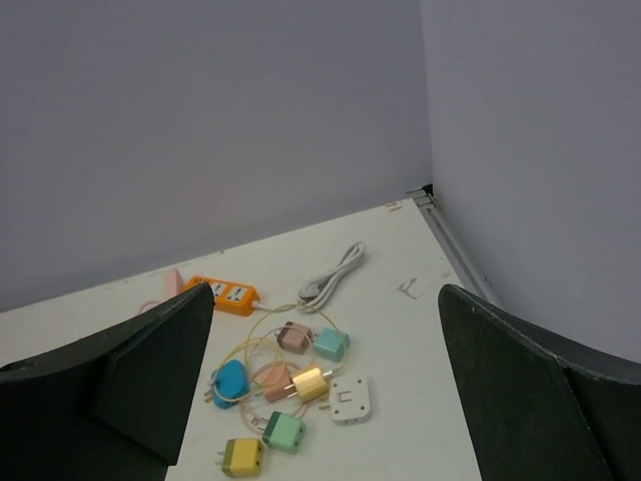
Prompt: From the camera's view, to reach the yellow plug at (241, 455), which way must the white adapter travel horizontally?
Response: left

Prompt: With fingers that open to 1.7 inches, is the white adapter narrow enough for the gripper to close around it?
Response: no

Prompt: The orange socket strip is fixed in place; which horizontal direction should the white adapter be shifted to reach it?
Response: left

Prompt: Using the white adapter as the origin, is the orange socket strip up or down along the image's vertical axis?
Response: up

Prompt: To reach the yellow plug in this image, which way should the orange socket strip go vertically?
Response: down

